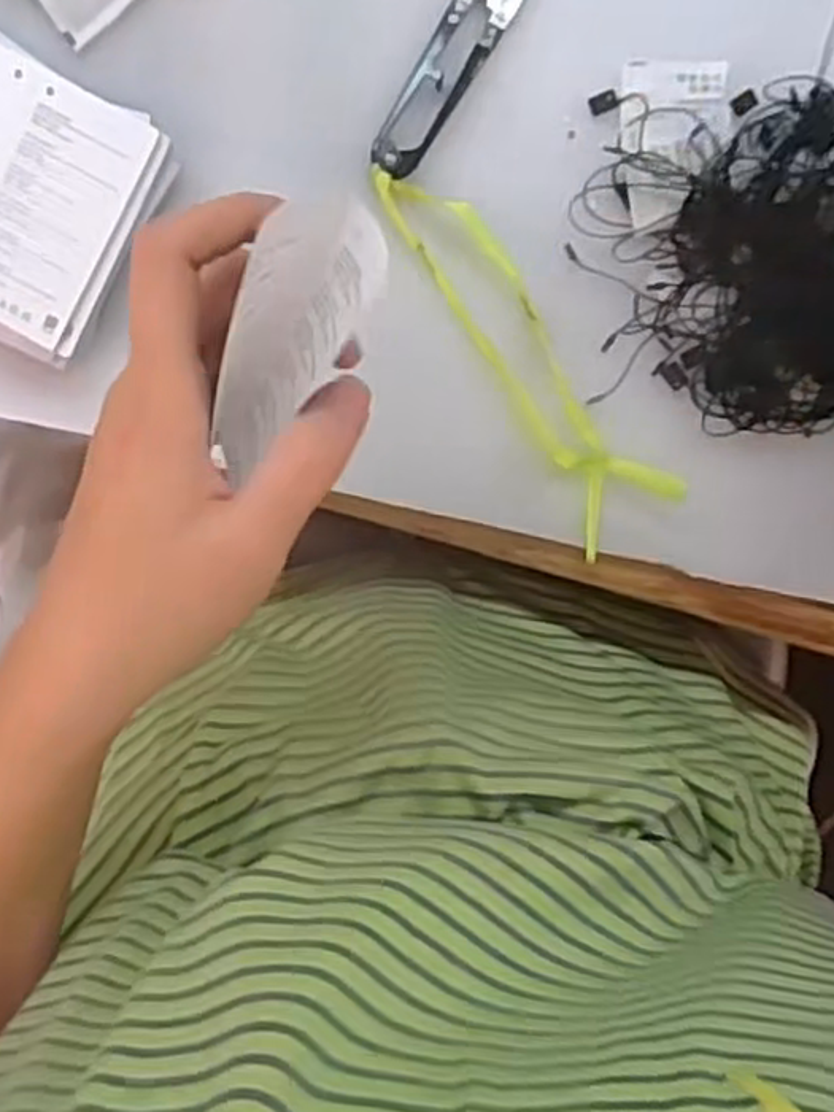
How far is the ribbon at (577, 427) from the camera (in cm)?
41.0
